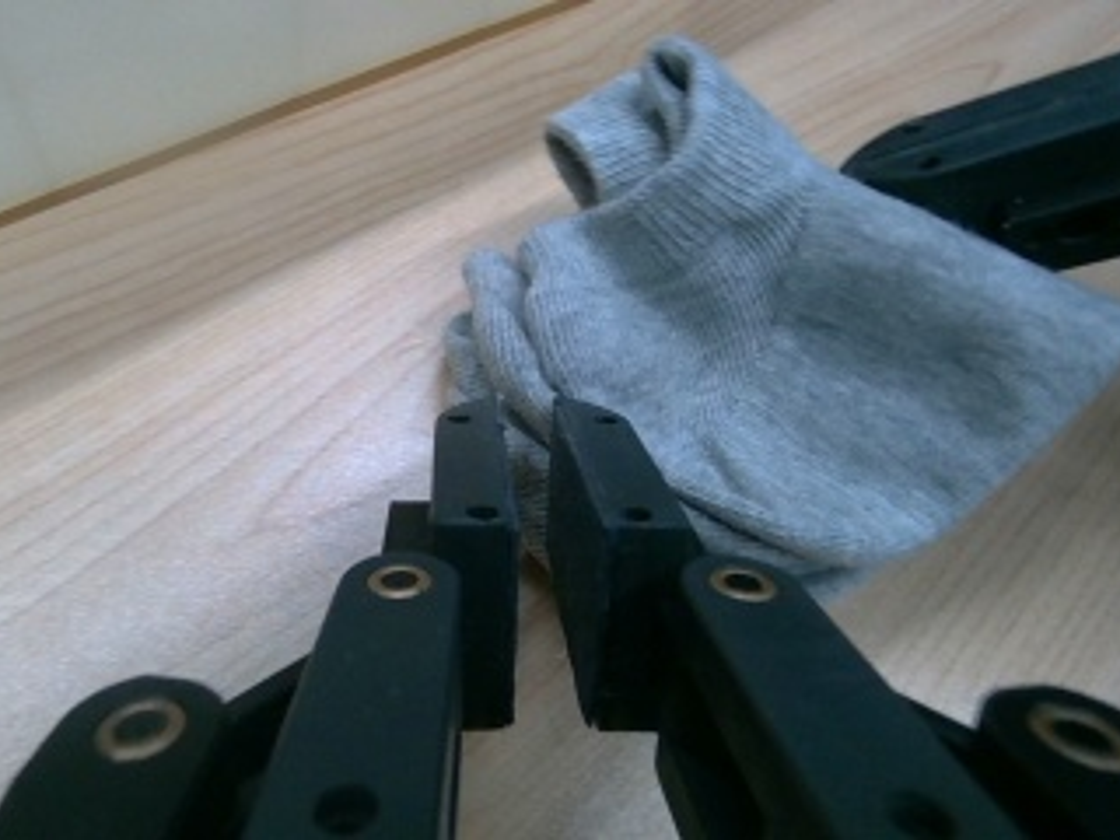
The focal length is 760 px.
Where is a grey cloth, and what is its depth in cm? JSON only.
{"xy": [841, 358], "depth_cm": 10.3}
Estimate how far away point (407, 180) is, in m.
0.167
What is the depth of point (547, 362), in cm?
10.4
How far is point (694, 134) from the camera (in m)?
0.102
